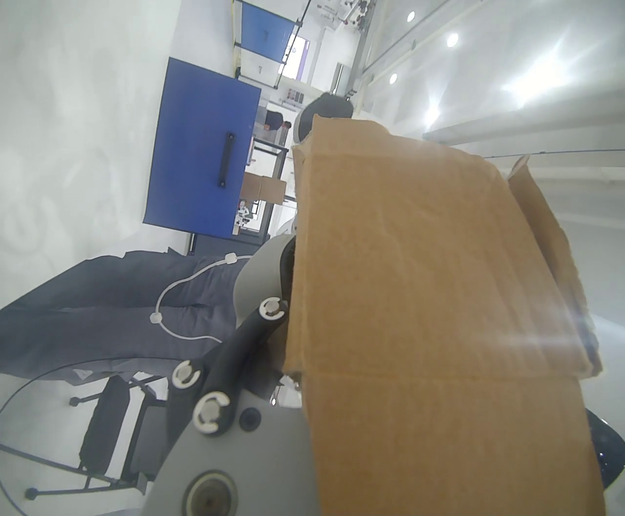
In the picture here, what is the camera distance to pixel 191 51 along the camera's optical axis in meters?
2.39

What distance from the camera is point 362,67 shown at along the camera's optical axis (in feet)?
17.99

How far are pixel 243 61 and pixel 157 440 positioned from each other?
6280mm

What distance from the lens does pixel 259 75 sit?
5.12m

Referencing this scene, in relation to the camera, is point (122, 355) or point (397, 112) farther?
point (397, 112)

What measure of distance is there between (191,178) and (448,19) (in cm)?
574.1

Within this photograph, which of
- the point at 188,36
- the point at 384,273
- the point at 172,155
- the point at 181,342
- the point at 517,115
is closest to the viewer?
the point at 384,273

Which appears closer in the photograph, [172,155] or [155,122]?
[155,122]

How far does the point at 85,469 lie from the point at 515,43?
6363 mm

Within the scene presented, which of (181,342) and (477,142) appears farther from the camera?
(477,142)

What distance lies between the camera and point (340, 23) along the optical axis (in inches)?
204.84

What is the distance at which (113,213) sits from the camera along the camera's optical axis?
36.1cm

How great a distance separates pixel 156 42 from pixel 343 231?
0.52 m

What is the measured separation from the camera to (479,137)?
418.0cm

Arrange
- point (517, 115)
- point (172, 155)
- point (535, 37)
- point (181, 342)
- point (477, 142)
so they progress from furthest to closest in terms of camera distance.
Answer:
point (477, 142), point (517, 115), point (535, 37), point (181, 342), point (172, 155)

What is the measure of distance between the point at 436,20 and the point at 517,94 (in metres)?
2.03

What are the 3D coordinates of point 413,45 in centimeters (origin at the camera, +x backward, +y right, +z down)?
(-438.7, 220.6, -425.1)

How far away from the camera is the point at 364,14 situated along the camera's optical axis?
500.5cm

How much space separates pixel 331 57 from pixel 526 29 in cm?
394.4

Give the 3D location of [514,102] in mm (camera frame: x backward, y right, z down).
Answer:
(-3433, 3387, -2486)

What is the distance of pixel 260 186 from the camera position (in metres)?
0.76

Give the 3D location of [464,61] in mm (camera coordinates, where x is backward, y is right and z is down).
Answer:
(-3852, 2868, -3486)

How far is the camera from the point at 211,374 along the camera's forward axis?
0.227 ft
